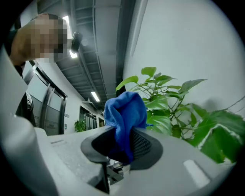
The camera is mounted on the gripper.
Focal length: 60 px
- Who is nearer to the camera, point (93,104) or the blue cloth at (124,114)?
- That would be the blue cloth at (124,114).
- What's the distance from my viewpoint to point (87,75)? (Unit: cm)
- Maybe 224 cm.
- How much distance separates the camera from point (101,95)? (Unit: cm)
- Estimated at 383 cm.
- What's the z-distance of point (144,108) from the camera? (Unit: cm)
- Looks like 11 cm.
